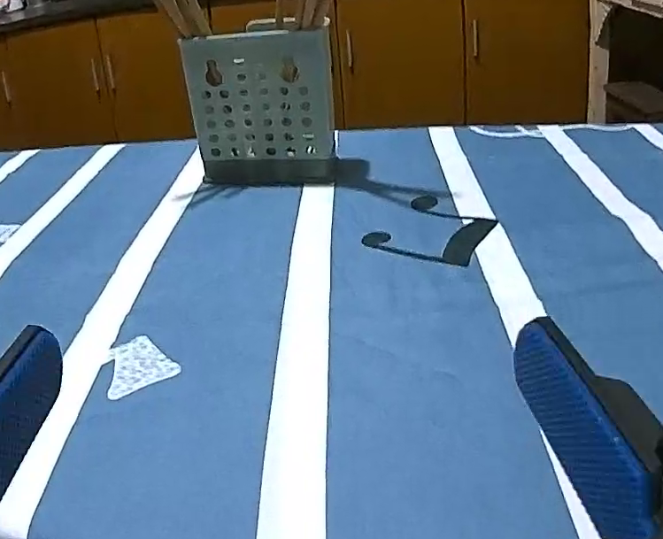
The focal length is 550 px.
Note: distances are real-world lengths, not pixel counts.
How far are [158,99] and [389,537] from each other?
1670 mm

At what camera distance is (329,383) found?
290 mm

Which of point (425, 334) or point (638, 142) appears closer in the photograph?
point (425, 334)

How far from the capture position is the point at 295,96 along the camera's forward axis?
0.464 metres

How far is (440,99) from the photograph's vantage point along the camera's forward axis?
5.296 feet

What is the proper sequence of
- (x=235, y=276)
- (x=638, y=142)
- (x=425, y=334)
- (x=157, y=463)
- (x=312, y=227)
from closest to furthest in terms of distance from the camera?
(x=157, y=463) < (x=425, y=334) < (x=235, y=276) < (x=312, y=227) < (x=638, y=142)

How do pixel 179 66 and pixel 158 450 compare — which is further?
pixel 179 66

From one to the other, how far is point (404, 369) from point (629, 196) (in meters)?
0.293

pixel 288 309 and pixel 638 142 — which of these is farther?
pixel 638 142

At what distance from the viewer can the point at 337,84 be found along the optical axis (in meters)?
1.600

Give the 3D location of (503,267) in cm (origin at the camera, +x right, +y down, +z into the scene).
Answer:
(11.9, 0.2, 36.8)

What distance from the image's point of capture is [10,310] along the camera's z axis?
350 mm

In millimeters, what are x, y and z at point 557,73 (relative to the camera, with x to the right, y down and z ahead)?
(725, -586, 1541)

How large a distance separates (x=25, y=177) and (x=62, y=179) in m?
0.063

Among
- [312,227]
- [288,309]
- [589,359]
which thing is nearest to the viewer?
[589,359]

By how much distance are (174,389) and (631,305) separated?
11.04 inches

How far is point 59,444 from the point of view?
251mm

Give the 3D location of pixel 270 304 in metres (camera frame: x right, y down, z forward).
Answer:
(-0.039, 0.023, 0.352)

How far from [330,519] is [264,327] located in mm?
142

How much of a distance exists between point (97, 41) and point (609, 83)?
1635 millimetres

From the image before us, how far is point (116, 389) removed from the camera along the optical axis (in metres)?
0.288

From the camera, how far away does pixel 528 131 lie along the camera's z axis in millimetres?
591

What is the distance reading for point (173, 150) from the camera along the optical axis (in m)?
0.609
